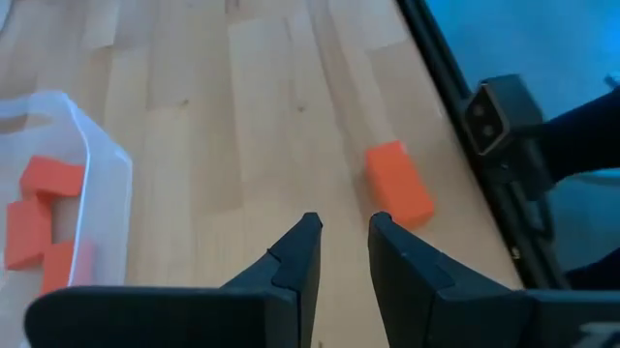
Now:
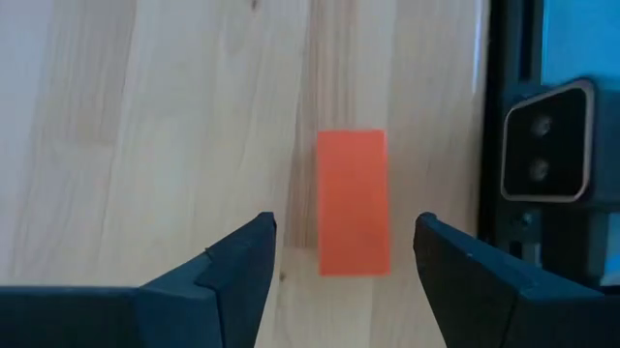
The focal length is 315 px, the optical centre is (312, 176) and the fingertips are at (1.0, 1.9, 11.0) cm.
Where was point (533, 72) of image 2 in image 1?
[467, 93]
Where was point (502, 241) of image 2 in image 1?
[496, 184]
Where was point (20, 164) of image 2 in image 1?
[188, 235]
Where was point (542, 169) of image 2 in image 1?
[490, 129]
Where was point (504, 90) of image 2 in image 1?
[456, 107]
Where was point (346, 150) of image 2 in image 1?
[383, 155]
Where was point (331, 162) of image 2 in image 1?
[378, 164]
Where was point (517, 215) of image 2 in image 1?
[498, 165]
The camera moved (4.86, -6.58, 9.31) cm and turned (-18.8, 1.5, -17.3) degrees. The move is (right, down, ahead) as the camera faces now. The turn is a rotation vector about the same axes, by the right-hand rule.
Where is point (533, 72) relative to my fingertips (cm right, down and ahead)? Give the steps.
Match in image 1: (467, 93)
Lens distortion: small
Without the rotation = (467, 93) rotated by (18.8, -1.5, 17.3) degrees = (512, 30)
Shift in y = 30 - 72 = -42 px
Pixels from centre = 30 - 176 = -146 px
Depth = (focal length * move down - pixels from centre * move ahead) / shift = (315 * (-6.58) - (-146) * 9.31) / (-42) = (-2072.7 - (-1359.26)) / (-42) = -713.44 / (-42) = 17.0 cm
Right of the camera ~ 12.1 cm
Down from the camera ~ -5.7 cm
From the fingertips = (right, down, depth) - fingertips = (12.1, -5.7, 17.0) - (1.0, 1.9, 11.0) = (11.1, -7.6, 6.0) cm
Between the fingers? no
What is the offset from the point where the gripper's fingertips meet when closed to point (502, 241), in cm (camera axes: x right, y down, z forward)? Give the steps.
Match in image 1: (496, 184)
Lens distortion: small
Without the rotation = (496, 184) rotated by (18.8, -1.5, 17.3) degrees = (493, 135)
Shift in y = 135 - 241 = -106 px
Pixels from centre = 135 - 176 = -41 px
Depth = (focal length * move down - pixels from centre * move ahead) / shift = (315 * (-6.58) - (-41) * 9.31) / (-106) = (-2072.7 - (-381.71)) / (-106) = -1690.99 / (-106) = 16.0 cm
Right of the camera = (x - centre x) * depth / focal length = (502 - 312) * 16.0 / 315 = 9.7 cm
Down from the camera = (y - centre y) * depth / focal length = (241 - 176) * 16.0 / 315 = 3.3 cm
From the fingertips = (right, down, depth) - fingertips = (9.7, 3.3, 16.0) - (1.0, 1.9, 11.0) = (8.7, 1.4, 5.0) cm
Between the fingers? no
